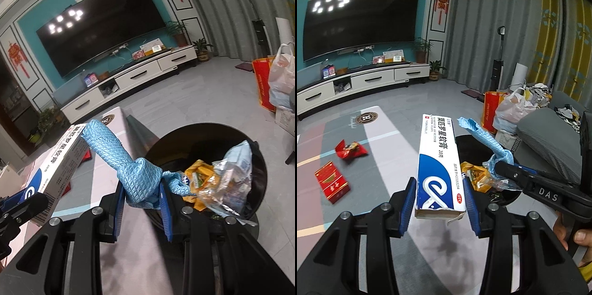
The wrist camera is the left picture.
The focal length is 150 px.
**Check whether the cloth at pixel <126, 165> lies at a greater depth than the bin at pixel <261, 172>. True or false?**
false

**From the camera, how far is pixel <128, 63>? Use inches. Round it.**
That's 70 inches.

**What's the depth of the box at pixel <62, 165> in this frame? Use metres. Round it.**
Roughly 0.14 metres.

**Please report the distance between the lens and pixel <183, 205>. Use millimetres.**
It's 85 millimetres away.

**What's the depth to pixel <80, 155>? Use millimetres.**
Approximately 160 millimetres.

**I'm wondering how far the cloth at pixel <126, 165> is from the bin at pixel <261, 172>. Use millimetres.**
207 millimetres

